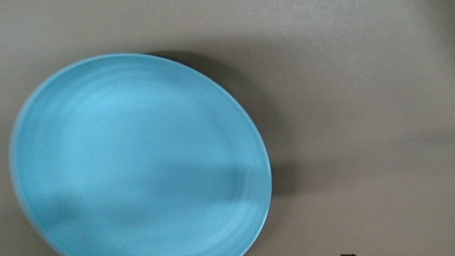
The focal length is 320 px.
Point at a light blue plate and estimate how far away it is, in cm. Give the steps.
Pixel: (139, 160)
Edge pixels: (11, 145), (271, 193)
Size in pixels = √((271 − 11)² + (193 − 145)²) = 264 px
Actual size ≈ 21.0 cm
Depth = focal length × actual size / size in pixels = 320 × 21.0 / 264 = 25.5 cm
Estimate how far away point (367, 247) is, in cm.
29.9
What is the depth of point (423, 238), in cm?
29.6
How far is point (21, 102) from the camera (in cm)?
25.2
